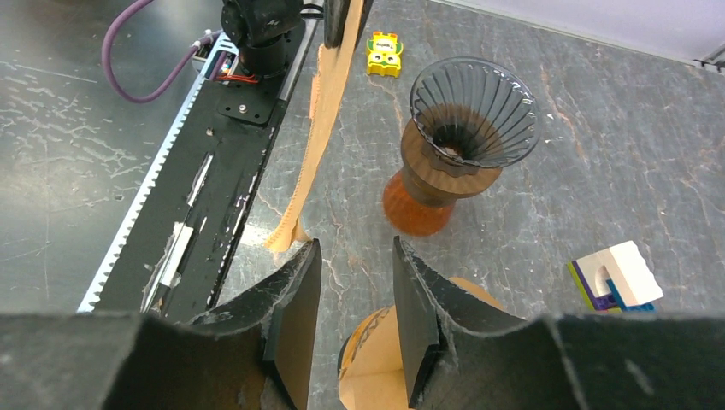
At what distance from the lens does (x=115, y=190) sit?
0.44m

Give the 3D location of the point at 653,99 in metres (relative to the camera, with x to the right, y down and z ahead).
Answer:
(0.479, -0.175, 0.599)

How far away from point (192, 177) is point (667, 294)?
0.62m

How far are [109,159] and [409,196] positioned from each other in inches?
14.56

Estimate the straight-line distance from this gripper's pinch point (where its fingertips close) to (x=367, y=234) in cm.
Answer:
30.8

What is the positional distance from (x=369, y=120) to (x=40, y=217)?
0.41 metres

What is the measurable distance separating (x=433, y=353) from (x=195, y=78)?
54.5cm

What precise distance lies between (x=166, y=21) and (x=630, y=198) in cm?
72.2

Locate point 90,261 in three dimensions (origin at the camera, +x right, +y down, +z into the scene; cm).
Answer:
(-30.0, 6.2, 40.6)

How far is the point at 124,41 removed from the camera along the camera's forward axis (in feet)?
1.71

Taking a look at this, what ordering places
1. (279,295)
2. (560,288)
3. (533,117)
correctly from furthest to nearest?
1. (560,288)
2. (533,117)
3. (279,295)

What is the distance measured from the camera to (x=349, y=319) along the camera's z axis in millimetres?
417

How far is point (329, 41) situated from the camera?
0.432ft

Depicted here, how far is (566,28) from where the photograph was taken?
64.3 cm

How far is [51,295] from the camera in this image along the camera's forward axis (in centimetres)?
39.0

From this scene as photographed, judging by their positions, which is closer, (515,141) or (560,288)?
(515,141)

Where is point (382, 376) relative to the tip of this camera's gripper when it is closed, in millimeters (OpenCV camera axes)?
(16, 93, 89)

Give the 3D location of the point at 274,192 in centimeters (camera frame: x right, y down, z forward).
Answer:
(-10.9, -1.7, 46.4)

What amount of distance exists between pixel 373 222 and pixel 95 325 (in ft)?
1.42

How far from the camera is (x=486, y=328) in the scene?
0.07 meters

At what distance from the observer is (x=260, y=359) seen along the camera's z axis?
62 millimetres

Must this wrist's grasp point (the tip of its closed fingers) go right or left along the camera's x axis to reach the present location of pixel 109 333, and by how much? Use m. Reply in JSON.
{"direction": "left", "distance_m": 0.021}

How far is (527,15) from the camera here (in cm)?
64.4

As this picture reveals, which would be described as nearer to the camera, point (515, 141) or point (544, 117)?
point (515, 141)

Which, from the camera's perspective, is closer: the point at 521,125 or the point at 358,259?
the point at 521,125

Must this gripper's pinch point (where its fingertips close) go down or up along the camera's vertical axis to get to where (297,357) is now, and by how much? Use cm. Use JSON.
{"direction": "down", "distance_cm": 2.3}

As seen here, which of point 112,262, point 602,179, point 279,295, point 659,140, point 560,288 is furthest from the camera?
point 659,140
